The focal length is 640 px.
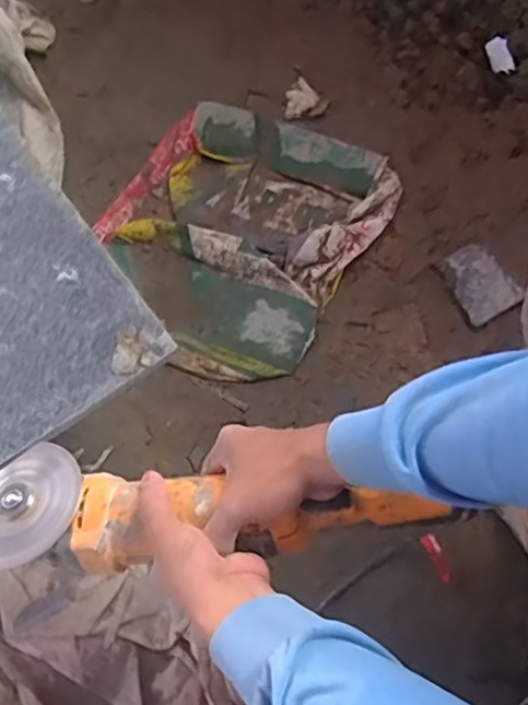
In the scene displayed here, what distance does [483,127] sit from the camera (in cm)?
97.2

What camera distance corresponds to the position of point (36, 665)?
653mm

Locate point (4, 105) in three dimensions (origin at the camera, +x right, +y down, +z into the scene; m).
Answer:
(-0.388, -0.370, 0.965)

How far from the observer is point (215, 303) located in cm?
83.6

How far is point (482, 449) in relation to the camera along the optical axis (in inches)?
13.54

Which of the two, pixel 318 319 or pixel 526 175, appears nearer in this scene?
pixel 318 319

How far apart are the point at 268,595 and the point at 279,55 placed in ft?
2.86

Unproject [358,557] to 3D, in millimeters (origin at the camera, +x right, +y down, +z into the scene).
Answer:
(101, 221, 694)

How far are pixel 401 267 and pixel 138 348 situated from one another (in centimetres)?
42.3

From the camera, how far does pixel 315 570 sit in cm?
68.4

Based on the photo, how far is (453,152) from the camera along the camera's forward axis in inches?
37.33

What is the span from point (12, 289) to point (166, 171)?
15.59 inches

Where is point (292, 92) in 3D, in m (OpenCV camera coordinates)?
(0.043, -0.394, 0.978)

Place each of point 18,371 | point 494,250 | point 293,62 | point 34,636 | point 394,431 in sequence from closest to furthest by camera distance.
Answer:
point 394,431, point 18,371, point 34,636, point 494,250, point 293,62

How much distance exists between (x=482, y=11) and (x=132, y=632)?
40.48 inches

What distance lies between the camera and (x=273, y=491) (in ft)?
1.44

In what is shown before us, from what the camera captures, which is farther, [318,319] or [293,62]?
[293,62]

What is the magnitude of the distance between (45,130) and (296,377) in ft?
1.70

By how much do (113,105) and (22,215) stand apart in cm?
42.7

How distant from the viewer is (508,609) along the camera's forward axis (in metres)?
0.68

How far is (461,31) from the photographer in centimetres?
104.4

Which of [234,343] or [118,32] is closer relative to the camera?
[234,343]

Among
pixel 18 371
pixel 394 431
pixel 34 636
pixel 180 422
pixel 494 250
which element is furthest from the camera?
pixel 494 250
